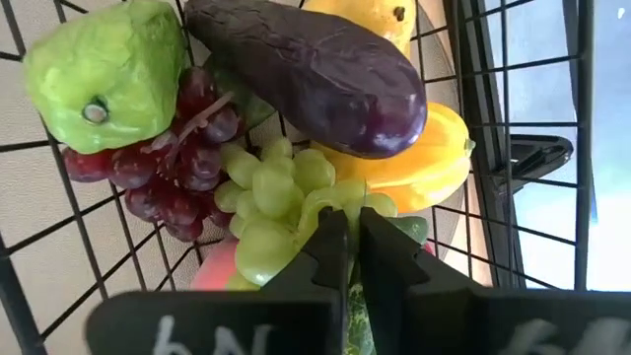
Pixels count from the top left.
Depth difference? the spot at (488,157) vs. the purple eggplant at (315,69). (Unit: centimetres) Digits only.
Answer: 14.8
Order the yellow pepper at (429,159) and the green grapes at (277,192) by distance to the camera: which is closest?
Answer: green grapes
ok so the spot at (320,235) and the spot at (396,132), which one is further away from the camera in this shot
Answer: spot at (396,132)
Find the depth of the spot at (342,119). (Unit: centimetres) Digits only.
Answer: 11.2
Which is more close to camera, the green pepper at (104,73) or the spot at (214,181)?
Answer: green pepper at (104,73)
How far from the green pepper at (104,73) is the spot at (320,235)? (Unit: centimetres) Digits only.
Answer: 7.9
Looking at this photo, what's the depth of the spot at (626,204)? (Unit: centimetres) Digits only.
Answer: 153.7
